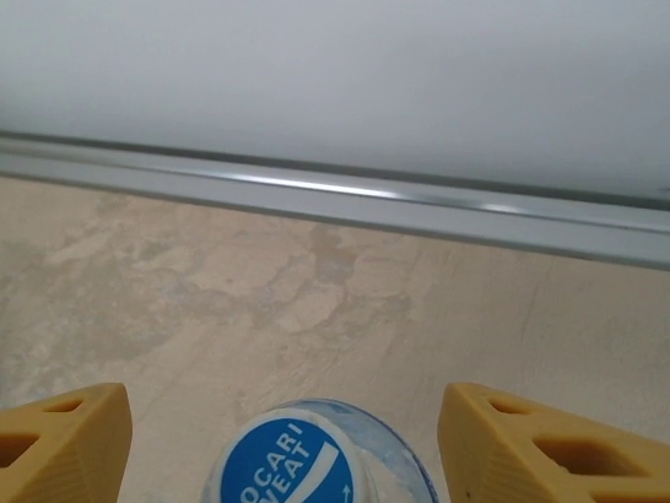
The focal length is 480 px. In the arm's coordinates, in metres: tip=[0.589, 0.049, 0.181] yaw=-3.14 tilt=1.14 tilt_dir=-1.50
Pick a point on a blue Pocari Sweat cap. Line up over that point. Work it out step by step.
Blue Pocari Sweat cap: at (285, 480)
Where the gripper would land: (289, 415)
Offset right in the picture ≈ -0.001 m
Offset up in the picture ≈ -0.012 m
Picture right, in the arm's axes = (cos(yaw), sin(yaw)) = (cos(-3.14), sin(-3.14)) = (-1.000, -0.002)
Picture up, in the arm's axes = (-sin(yaw), cos(yaw)) = (0.002, -1.000)
Move = offset right × picture right + offset up × picture up = -0.001 × (-1.000, -0.002) + (-0.012) × (0.002, -1.000) = (0.001, 0.012) m
Target = tip + move = (0.589, 0.049) + (0.001, 0.012) = (0.590, 0.061) m
Distance to move = √(0.001² + 0.012²) = 0.012 m
Lined up before moving (within 0.02 m)? 0.012 < 0.02, so yes
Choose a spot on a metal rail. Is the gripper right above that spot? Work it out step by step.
Metal rail: at (297, 191)
Where the gripper would land: (289, 415)
Offset right in the picture ≈ -0.016 m
Offset up in the picture ≈ 0.204 m
Picture right, in the arm's axes = (cos(yaw), sin(yaw)) = (cos(-3.14), sin(-3.14)) = (-1.000, -0.002)
Picture up, in the arm's axes = (-sin(yaw), cos(yaw)) = (0.002, -1.000)
Move = offset right × picture right + offset up × picture up = -0.016 × (-1.000, -0.002) + 0.204 × (0.002, -1.000) = (0.016, -0.204) m
Target = tip + move = (0.589, 0.049) + (0.016, -0.204) = (0.605, -0.155) m
Distance to move = √(0.016² + (-0.204)²) = 0.205 m
Lined up (within 0.02 m)? 0.205 ≥ 0.02, so no
